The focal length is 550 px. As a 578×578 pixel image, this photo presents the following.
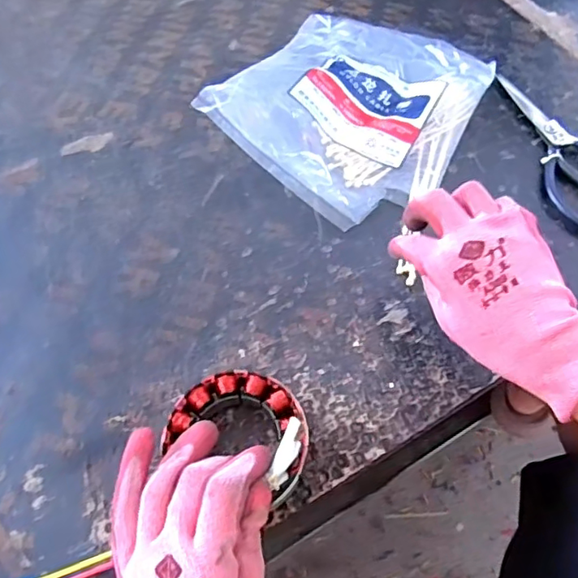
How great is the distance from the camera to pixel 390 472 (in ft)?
2.432

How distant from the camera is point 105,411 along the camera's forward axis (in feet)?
1.257

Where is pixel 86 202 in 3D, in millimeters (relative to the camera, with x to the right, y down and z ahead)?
(-167, -73, 467)

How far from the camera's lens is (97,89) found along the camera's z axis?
21.17 inches

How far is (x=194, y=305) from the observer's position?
41.6cm

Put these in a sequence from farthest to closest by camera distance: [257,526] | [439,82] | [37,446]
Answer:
1. [439,82]
2. [37,446]
3. [257,526]

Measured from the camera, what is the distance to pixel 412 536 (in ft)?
2.847

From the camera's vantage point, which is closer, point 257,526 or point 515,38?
point 257,526

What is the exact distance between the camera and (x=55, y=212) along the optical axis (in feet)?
1.512

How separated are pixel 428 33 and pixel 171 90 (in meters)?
0.279

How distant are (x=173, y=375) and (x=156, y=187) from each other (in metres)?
0.173

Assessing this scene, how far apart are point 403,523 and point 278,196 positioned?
0.640m

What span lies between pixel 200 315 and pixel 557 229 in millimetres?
301

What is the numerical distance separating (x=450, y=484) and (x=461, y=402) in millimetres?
584

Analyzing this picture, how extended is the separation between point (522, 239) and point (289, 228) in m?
0.196

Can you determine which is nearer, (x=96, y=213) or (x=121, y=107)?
(x=96, y=213)

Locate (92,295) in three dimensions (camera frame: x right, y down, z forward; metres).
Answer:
(-0.146, 0.004, 0.424)

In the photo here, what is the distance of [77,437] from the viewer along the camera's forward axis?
1.226 ft

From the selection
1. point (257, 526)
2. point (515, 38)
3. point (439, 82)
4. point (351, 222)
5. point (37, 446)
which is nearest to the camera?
point (257, 526)

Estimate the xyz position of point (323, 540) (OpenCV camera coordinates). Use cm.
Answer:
(5.6, 38.1, 85.1)

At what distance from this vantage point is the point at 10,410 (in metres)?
0.383

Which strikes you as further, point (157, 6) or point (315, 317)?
point (157, 6)

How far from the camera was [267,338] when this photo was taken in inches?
15.83
